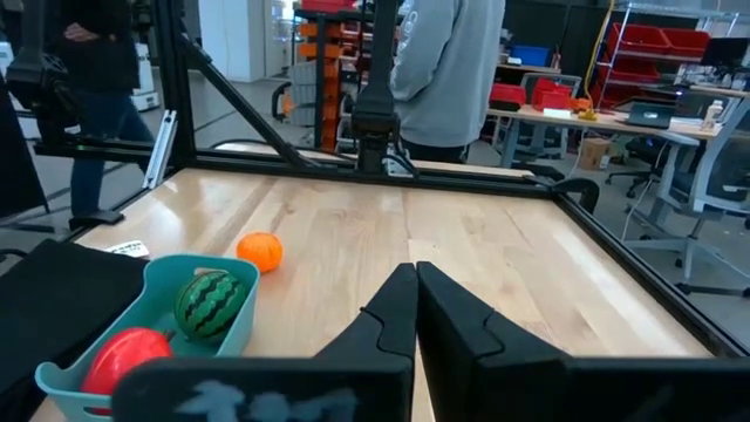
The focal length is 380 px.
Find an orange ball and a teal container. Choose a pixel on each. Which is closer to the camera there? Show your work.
Orange ball: at (259, 246), depth ≈ 43.2 cm
Teal container: at (170, 271), depth ≈ 34.7 cm
Comparison: 34.7 < 43.2
Closer to the camera: teal container
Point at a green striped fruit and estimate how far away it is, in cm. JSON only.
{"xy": [212, 297], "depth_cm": 31.3}
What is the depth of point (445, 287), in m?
0.085
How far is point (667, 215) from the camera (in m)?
2.569
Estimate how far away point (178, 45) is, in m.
0.631
